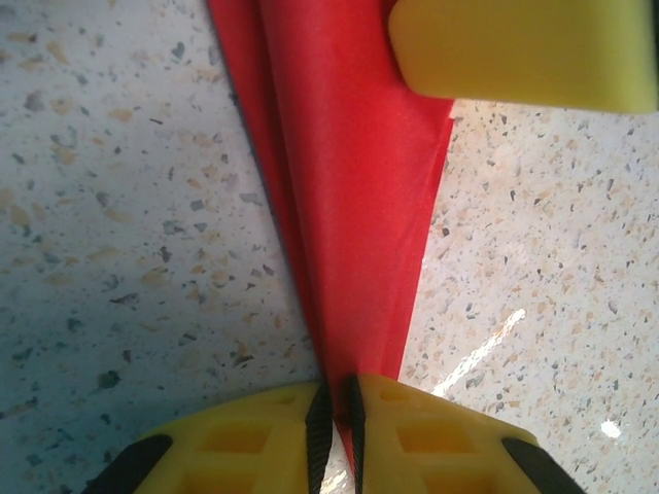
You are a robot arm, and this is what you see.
* **3D dist pixel (x=165, y=421) to pixel (x=564, y=362) (m):** 0.11
* **pixel (x=564, y=362) z-depth (m):** 0.12
* **measured distance pixel (x=276, y=382) to pixel (x=263, y=242) (m):** 0.03
* **pixel (x=208, y=204) to pixel (x=501, y=94) straight line (m):** 0.05
* **pixel (x=256, y=127) distance from viewpoint (m):** 0.07
* **depth at pixel (x=263, y=242) (m):** 0.08
